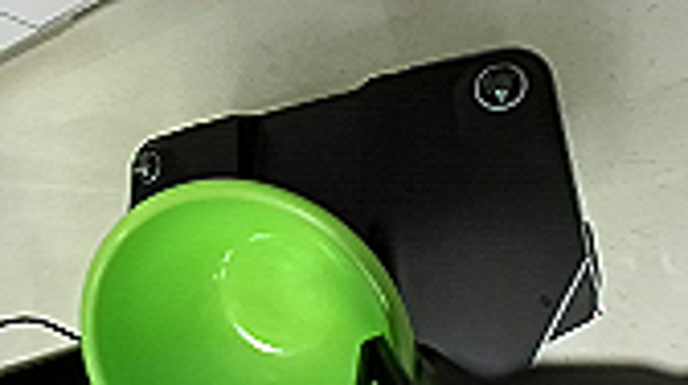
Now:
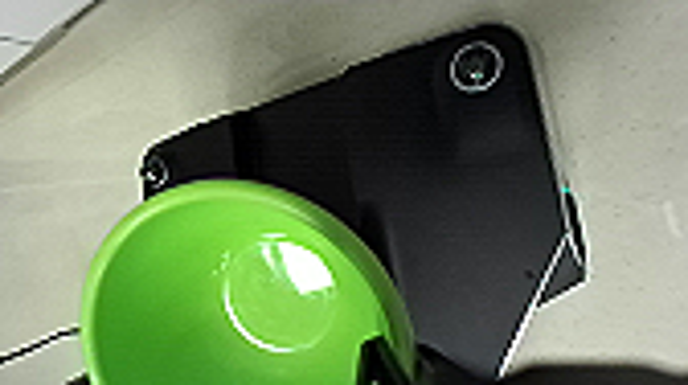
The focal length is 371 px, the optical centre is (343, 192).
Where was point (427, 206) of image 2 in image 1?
[441, 221]
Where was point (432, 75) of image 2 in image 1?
[455, 89]
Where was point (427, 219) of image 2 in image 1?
[441, 234]
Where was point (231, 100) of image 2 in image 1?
[234, 102]
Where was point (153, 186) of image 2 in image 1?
[144, 182]
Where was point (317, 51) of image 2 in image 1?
[328, 65]
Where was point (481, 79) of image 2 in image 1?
[505, 97]
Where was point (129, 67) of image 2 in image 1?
[130, 64]
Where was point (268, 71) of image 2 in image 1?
[275, 81]
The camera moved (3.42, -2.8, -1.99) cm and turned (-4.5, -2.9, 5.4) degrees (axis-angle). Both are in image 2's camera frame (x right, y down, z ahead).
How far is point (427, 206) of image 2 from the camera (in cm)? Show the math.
In image 1: (441, 221)
Lens distortion: small
Without the rotation = (441, 221) rotated by (4.5, 2.9, -5.4) degrees = (462, 182)
Disparity in x = 462 − 427 = 35 px
Pixels from centre = 462 − 343 = 119 px
Depth = (focal length × move right − pixels from centre × move ahead) ÷ disparity = (371 × 3.42 − 119 × (-1.99)) ÷ 35 = (1268.82 − (-236.81)) ÷ 35 = 1505.63 ÷ 35 = 43.0 cm
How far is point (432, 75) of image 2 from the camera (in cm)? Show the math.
In image 1: (455, 89)
Lens distortion: small
Without the rotation = (455, 89) rotated by (4.5, 2.9, -5.4) degrees = (467, 43)
Disparity in x = 467 − 432 = 35 px
Pixels from centre = 467 − 343 = 124 px
Depth = (focal length × move right − pixels from centre × move ahead) ÷ disparity = (371 × 3.42 − 124 × (-1.99)) ÷ 35 = (1268.82 − (-246.76)) ÷ 35 = 1515.58 ÷ 35 = 43.3 cm
